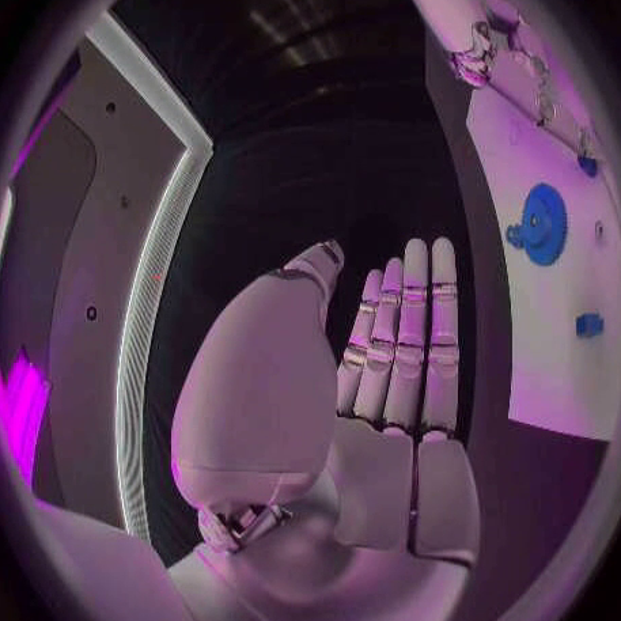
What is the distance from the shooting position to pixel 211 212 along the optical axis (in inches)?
33.93

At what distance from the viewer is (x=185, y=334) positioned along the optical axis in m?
0.683

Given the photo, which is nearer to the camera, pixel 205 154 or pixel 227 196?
pixel 227 196

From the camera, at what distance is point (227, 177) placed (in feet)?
2.990

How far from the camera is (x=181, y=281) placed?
794mm

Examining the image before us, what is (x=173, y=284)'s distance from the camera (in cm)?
82.1

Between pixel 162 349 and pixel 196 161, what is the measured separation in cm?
115.0

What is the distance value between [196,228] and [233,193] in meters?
0.272

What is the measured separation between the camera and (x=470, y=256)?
0.270 meters

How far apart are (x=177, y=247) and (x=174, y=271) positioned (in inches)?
6.04

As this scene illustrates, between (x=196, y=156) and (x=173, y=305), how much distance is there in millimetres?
1016

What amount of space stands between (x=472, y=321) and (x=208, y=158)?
1762 mm

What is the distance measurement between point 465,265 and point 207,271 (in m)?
0.879

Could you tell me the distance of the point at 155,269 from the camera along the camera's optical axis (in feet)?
2.733

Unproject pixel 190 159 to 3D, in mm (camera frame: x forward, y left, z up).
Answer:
(1059, 926, 923)

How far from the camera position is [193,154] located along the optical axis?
1078 mm

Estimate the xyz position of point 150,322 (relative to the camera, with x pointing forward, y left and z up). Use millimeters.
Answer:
(775, 868, -55)

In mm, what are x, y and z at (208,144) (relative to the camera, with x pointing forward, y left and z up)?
(1171, 866, 1112)

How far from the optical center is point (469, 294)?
258 millimetres
